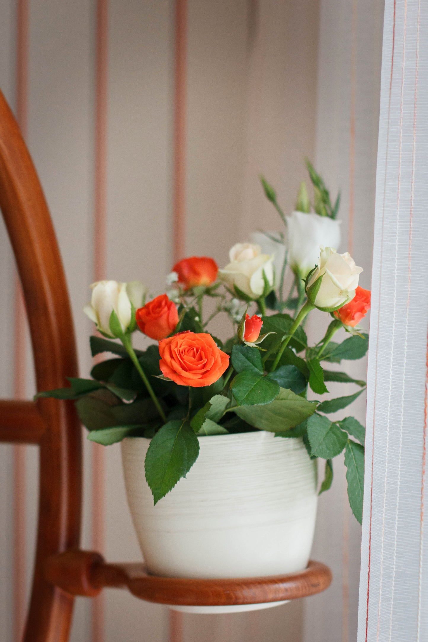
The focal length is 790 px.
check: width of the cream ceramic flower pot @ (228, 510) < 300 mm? yes
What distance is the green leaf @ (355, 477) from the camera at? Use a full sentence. The green leaf @ (355, 477) lies at roughly 525 mm from the camera.
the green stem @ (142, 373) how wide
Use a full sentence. To grasp the green stem @ (142, 373), the gripper must open about 4 mm.
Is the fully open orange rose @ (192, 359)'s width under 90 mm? yes
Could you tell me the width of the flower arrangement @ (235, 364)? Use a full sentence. Width-wise, the flower arrangement @ (235, 364) comes in at 220 mm.
